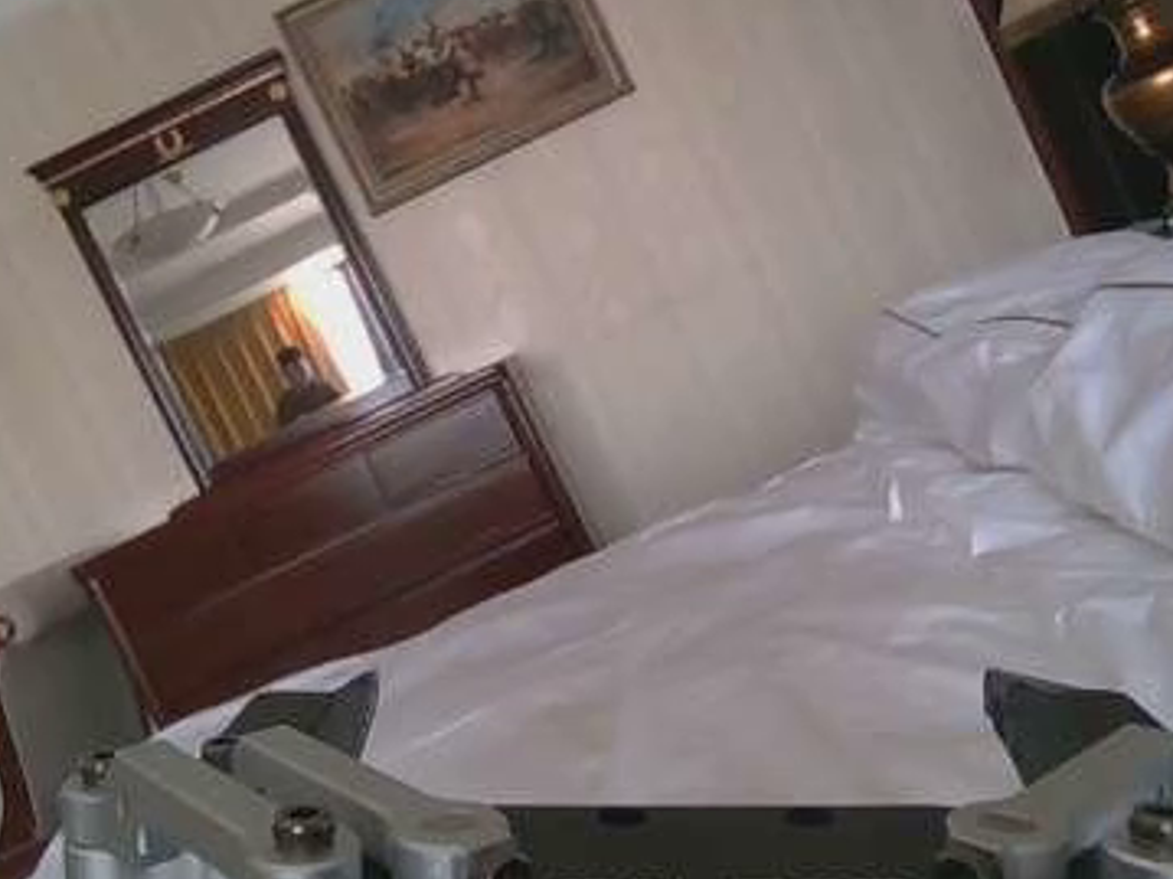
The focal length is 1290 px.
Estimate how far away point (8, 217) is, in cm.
347.0
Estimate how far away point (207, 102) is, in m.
3.396
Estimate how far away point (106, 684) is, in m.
3.284
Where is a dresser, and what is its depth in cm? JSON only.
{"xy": [328, 547], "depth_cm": 310.8}
